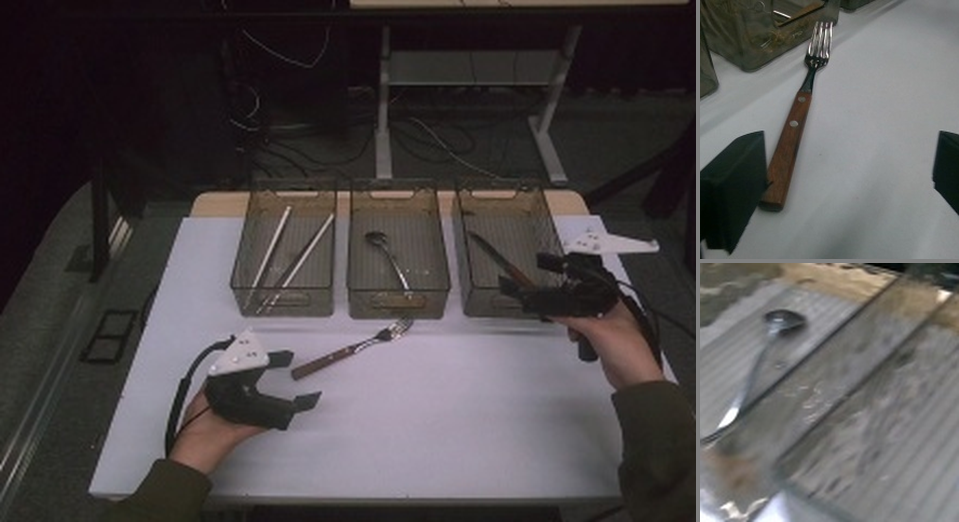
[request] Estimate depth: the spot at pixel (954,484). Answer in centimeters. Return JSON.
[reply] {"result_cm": 24.6}
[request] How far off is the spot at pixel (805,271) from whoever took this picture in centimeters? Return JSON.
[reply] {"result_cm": 42.8}
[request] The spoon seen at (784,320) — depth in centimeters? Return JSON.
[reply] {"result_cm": 36.7}
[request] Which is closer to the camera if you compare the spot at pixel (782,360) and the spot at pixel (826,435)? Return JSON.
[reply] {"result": "spot at pixel (826,435)"}
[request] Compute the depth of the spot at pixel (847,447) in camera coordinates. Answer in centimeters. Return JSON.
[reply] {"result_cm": 22.0}
